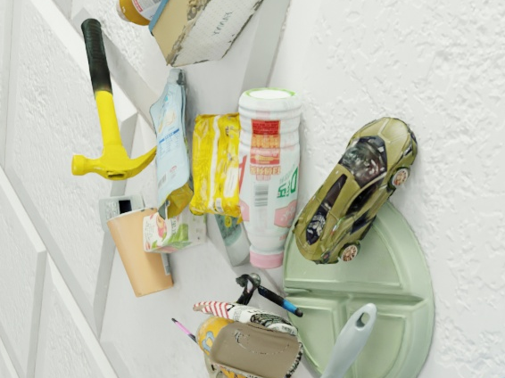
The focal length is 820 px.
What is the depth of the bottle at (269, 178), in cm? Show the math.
Edge pixels: (269, 88), (269, 269)
True size ≈ 20.1 cm
Size in pixels = 269 - 88 = 181 px
Distance from the camera = focal length * true size / size in pixels = 820 * 20.1 / 181 = 91.1 cm
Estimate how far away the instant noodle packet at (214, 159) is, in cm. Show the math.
Edge pixels: (214, 114), (214, 214)
True size ≈ 12.0 cm
Size in pixels = 214 - 114 = 100 px
Distance from the camera = focal length * true size / size in pixels = 820 * 12.0 / 100 = 98.4 cm
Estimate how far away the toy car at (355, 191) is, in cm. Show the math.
Edge pixels: (403, 121), (310, 260)
True size ≈ 16.0 cm
Size in pixels = sqrt((403 - 310)^2 + (260 - 121)^2) = 167 px
Distance from the camera = focal length * true size / size in pixels = 820 * 16.0 / 167 = 78.6 cm
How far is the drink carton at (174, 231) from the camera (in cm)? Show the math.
Edge pixels: (142, 231), (206, 231)
True size ≈ 8.9 cm
Size in pixels = 206 - 142 = 64 px
Distance from the camera = focal length * true size / size in pixels = 820 * 8.9 / 64 = 114.0 cm
